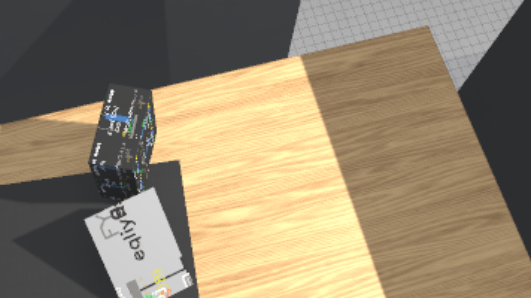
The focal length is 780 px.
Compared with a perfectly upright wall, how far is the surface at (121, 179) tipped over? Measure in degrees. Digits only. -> 0
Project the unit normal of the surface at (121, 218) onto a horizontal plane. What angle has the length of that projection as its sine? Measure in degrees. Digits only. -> 40
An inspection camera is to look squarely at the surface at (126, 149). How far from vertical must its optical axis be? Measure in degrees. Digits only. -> 0
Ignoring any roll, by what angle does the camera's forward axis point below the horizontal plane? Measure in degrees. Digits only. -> 69
